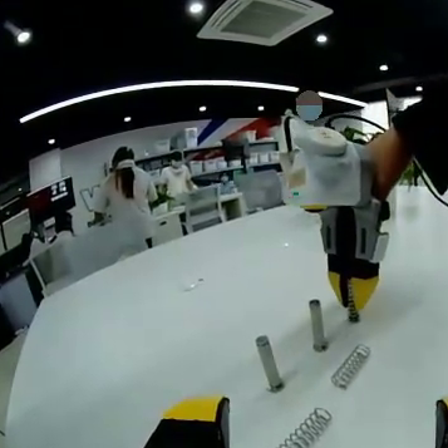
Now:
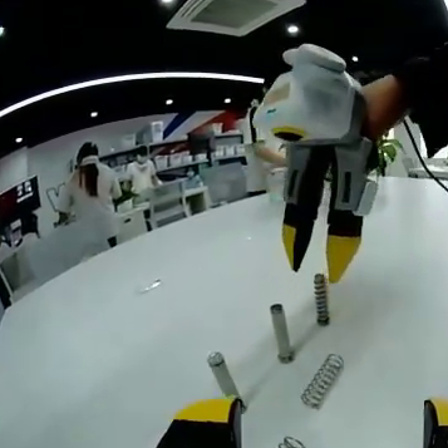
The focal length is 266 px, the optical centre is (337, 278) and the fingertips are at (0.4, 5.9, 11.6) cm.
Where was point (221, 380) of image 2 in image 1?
[264, 359]
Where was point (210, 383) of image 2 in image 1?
[251, 365]
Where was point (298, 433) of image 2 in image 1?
[326, 406]
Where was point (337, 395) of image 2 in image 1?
[363, 379]
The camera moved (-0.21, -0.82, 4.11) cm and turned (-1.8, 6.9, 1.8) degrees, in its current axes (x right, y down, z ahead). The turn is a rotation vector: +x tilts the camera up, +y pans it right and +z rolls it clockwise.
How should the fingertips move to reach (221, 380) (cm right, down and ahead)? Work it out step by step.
Same point in image 1: (264, 359)
Lens distortion: too large to triangulate
Depth ≈ 16.7 cm
Right of the camera ≈ -8.3 cm
Down from the camera ≈ 7.3 cm
From the fingertips = (right, down, depth) - fingertips = (-8.3, 7.3, 16.7) - (0.4, 5.9, 11.6) = (-8.7, 1.4, 5.1) cm
Between the fingers? no
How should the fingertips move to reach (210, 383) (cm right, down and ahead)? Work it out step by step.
Same point in image 1: (251, 365)
Lens distortion: too large to triangulate
Depth ≈ 21.3 cm
Right of the camera ≈ -11.8 cm
Down from the camera ≈ 9.7 cm
From the fingertips = (right, down, depth) - fingertips = (-11.8, 9.7, 21.3) - (0.4, 5.9, 11.6) = (-12.2, 3.8, 9.7) cm
Between the fingers? no
